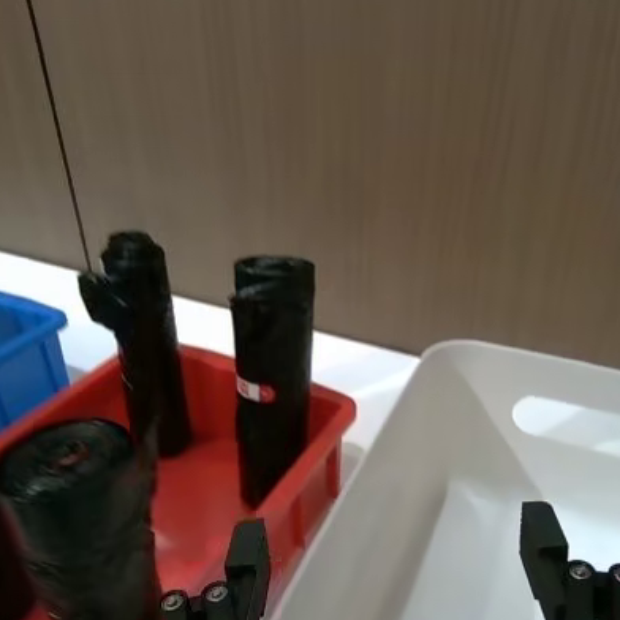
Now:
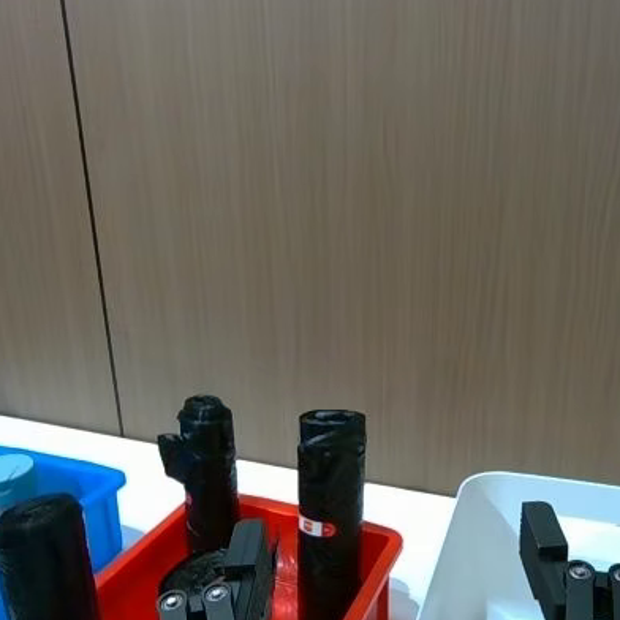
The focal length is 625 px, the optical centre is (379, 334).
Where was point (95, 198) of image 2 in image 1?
out of view
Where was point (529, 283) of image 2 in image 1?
[542, 116]
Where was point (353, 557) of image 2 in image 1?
[296, 423]
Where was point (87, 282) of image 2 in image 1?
[34, 92]
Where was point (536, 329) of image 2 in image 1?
[545, 175]
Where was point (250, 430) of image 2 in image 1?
[221, 274]
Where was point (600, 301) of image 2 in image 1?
out of view
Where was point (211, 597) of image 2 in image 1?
on the gripper
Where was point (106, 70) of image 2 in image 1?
out of view
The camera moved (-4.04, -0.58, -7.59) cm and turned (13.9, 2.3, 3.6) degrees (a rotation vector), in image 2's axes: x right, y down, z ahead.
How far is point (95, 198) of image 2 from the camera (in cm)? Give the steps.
In image 1: out of view, so can't triangulate
Depth by eye ≈ 66.2 cm
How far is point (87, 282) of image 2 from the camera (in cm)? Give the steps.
In image 1: (34, 92)
Lens distortion: small
With the camera's turn undone = (34, 92) rotated by (-13.9, -2.3, -3.6) degrees = (12, 272)
Parallax in x = 12 − 87 = -75 px
Pixels from centre = 12 − 379 = -367 px
Depth = (focal length × move right − pixels from centre × move ahead) / parallax = (625 × (-4.04) − (-367) × (-7.59)) / (-75) = (-2525 − 2785.53) / (-75) = -5310.53 / (-75) = 70.8 cm
